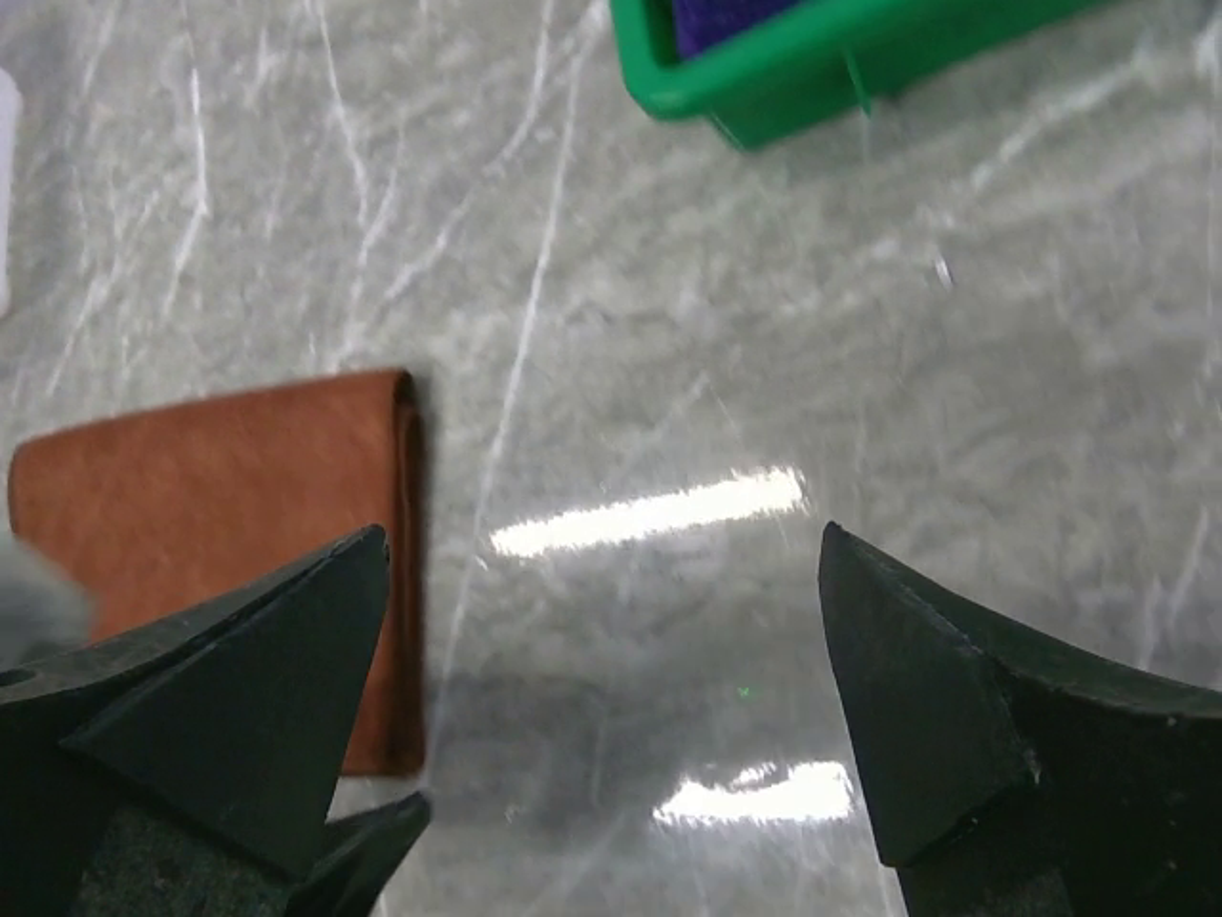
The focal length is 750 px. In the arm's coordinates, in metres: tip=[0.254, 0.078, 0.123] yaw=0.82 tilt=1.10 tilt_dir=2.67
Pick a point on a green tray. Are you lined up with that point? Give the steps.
Green tray: pixel (821, 58)
Going straight down, the gripper lands at: (781, 558)
Offset right in the image ≈ 0.033 m
Offset up in the image ≈ 0.136 m
Image right, in the arm's axes = (cos(yaw), sin(yaw)) = (cos(0.82), sin(0.82)) = (0.682, 0.731)
Image up, in the arm's axes = (-sin(yaw), cos(yaw)) = (-0.731, 0.682)
Move = offset right * image right + offset up * image up = 0.033 * (0.682, 0.731) + 0.136 * (-0.731, 0.682) = (-0.077, 0.117) m
New position = tip + move = (0.254, 0.078) + (-0.077, 0.117) = (0.177, 0.195) m
Distance to move = sqrt((-0.077)^2 + 0.117^2) = 0.140 m
Lined up (within 0.02 m)? 0.140 >= 0.02, so no
